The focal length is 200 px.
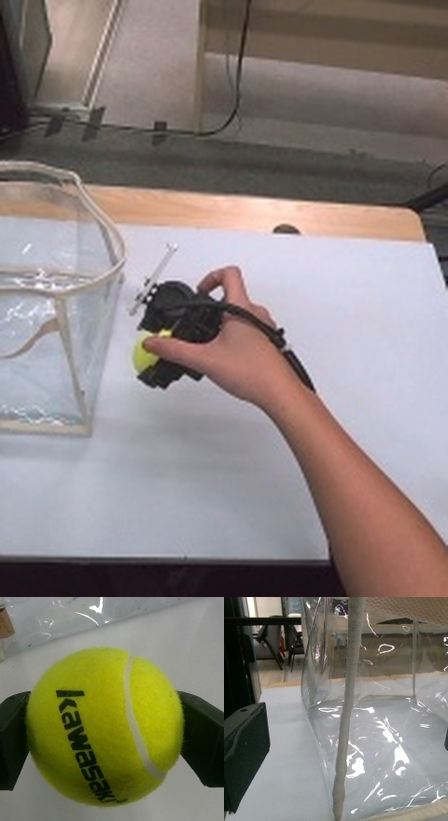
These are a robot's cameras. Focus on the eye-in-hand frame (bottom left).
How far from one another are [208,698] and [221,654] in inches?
1.66

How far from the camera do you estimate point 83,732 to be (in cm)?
6.9

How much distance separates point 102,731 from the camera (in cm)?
6.8

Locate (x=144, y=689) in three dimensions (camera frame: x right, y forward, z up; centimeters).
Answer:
(1.1, 7.4, 0.7)

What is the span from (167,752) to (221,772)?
0.93 inches

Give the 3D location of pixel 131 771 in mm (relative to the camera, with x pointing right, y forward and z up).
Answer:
(6, 71, -22)

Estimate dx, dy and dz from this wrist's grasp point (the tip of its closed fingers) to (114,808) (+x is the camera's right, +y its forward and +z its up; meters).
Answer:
(0.007, 0.064, -0.078)

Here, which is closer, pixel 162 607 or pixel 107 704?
pixel 107 704

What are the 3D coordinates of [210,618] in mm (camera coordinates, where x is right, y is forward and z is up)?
(89, 198, 83)

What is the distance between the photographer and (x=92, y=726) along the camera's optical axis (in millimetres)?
68

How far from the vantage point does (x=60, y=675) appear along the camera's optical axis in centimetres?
7.5

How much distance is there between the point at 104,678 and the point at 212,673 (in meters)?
0.156

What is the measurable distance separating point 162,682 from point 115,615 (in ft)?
0.435

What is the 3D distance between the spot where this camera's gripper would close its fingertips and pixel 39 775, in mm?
97

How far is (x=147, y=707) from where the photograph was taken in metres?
0.072

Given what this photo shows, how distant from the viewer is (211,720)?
80 mm

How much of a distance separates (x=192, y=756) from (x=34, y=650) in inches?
6.09

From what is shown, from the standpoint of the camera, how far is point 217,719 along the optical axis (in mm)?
80

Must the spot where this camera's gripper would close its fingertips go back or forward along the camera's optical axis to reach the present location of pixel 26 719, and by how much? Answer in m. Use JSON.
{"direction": "back", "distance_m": 0.031}

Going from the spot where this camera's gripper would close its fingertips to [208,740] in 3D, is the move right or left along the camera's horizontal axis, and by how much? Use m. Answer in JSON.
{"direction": "right", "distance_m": 0.042}

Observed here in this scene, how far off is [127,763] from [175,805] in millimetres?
140

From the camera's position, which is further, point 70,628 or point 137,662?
point 70,628

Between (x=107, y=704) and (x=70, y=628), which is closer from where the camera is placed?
(x=107, y=704)

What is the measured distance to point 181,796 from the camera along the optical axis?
0.185 metres

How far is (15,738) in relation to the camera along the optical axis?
0.250 feet
